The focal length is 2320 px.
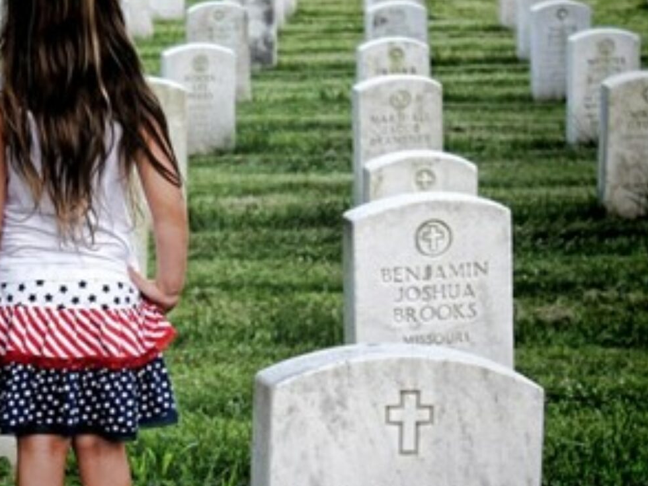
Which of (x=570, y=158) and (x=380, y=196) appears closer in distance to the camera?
(x=380, y=196)

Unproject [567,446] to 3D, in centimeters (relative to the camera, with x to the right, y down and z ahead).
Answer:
(99, 83, 948)

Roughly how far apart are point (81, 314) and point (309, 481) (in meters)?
1.06

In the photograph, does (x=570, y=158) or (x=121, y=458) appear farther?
(x=570, y=158)

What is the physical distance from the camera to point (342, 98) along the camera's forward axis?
2062 cm

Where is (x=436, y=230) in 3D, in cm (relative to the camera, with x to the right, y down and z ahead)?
(46, -5, 950)

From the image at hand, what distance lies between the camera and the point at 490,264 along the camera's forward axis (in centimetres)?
967

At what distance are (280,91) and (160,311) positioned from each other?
14.0m

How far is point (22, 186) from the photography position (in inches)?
269

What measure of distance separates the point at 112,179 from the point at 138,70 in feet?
1.09

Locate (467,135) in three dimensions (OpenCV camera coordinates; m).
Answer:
(1.13, -0.85, 18.43)

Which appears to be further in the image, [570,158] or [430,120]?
[570,158]

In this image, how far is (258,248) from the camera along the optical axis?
14.1m

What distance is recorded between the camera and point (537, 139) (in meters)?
18.2

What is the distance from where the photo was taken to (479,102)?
20362 millimetres

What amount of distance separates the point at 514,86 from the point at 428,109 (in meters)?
6.66

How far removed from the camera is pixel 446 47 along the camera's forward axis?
78.6ft

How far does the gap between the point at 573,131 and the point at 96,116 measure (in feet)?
37.4

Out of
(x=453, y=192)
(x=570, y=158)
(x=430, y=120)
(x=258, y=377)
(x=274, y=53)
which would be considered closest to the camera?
(x=258, y=377)

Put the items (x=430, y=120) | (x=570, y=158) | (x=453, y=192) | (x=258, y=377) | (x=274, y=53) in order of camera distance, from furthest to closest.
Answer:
(x=274, y=53)
(x=570, y=158)
(x=430, y=120)
(x=453, y=192)
(x=258, y=377)

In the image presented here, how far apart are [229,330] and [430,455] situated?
18.7 ft

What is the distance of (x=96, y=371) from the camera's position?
6.87 metres

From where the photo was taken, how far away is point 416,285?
958 cm
